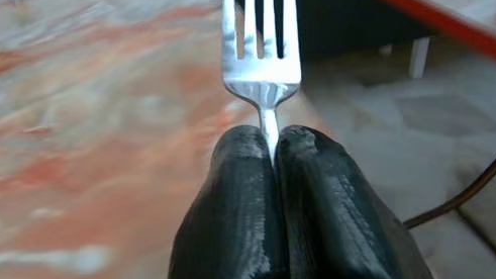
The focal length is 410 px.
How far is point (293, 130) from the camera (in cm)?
9.3
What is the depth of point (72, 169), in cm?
24.2
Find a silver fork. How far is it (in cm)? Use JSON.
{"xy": [266, 80], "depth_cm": 12.3}
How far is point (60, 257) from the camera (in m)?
0.19
